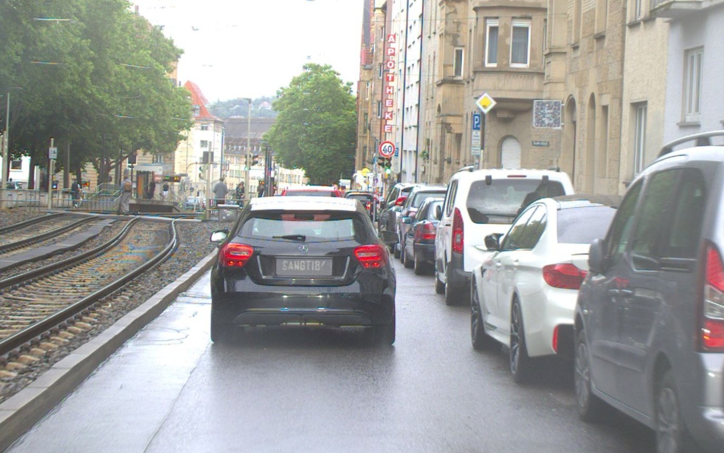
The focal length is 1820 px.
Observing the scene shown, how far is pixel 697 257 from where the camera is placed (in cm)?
886

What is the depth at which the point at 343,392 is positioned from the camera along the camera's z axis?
531 inches

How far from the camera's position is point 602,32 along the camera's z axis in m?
43.2

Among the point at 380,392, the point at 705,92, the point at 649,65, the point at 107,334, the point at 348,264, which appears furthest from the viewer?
the point at 649,65

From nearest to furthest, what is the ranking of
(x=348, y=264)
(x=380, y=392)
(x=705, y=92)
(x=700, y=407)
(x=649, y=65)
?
(x=700, y=407)
(x=380, y=392)
(x=348, y=264)
(x=705, y=92)
(x=649, y=65)

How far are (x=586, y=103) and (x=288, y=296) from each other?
30.7 meters

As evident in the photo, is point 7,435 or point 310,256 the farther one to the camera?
point 310,256

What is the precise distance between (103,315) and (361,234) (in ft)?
15.7

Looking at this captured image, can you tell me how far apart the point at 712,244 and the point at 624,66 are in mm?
31486

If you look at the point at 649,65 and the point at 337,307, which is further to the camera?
the point at 649,65

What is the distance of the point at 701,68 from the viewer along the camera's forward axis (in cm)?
3213

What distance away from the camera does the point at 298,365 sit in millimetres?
16130

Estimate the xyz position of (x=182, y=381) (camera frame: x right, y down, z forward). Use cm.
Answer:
(-138, 119, 1403)

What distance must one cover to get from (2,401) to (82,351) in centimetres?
345

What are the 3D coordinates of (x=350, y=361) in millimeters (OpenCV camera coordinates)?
(-108, 1197, 16182)

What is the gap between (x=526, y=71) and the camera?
63104mm

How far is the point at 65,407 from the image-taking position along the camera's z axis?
477 inches

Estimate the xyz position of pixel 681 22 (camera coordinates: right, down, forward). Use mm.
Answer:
(5919, -3747, 33775)

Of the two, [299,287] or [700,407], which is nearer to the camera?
[700,407]

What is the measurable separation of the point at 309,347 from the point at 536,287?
327cm

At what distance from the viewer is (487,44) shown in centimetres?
7437

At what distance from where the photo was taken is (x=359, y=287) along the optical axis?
16526 millimetres

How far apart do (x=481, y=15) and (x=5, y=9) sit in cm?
2070
